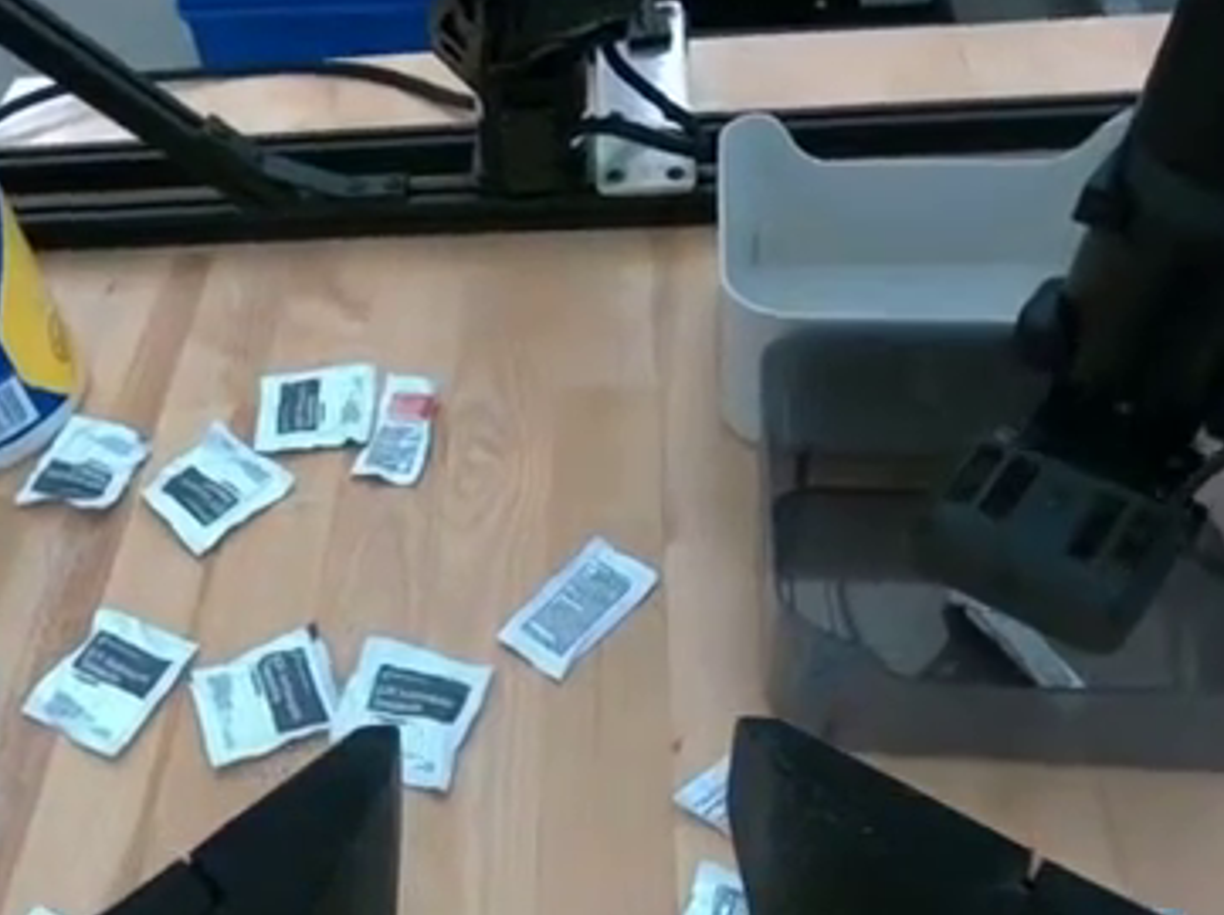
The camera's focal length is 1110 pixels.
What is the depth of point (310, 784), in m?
0.089
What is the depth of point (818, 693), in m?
0.362
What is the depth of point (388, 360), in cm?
53.1
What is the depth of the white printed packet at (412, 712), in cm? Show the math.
Actual size ≈ 5.0 cm
Edge pixels: (348, 687), (468, 734)
Size in pixels = √((468 − 348)² + (734 − 687)²) = 129 px
Depth = focal length × actual size / size in pixels = 1110 × 5.0 / 129 = 43.0 cm
